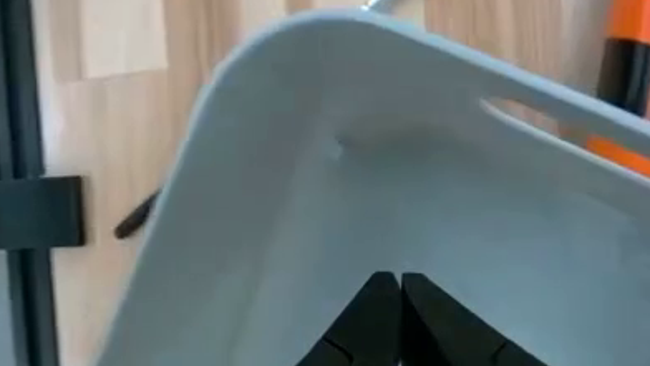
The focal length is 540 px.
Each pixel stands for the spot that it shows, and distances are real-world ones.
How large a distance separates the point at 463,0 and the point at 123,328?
12.5 cm

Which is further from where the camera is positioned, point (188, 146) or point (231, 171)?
point (231, 171)

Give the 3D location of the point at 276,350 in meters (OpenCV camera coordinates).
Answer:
(-0.016, 0.054, 0.173)

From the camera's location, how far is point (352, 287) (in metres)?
0.165

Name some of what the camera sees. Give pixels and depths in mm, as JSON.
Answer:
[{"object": "grey tray", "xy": [365, 217], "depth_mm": 162}]

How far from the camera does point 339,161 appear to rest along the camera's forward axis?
16.4 centimetres

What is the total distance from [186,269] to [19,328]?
0.427 feet

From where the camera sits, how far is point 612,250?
0.143 metres

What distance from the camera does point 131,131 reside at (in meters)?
0.191

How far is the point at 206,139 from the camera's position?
0.098 metres

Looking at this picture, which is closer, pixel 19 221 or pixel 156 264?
pixel 156 264

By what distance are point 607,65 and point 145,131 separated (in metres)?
0.144

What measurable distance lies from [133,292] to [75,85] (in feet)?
0.409

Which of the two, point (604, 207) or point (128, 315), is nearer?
point (128, 315)

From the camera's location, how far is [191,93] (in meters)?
0.184

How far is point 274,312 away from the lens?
0.562ft

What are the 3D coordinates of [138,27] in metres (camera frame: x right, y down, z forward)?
(-0.064, -0.053, 0.190)

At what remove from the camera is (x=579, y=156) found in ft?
0.462
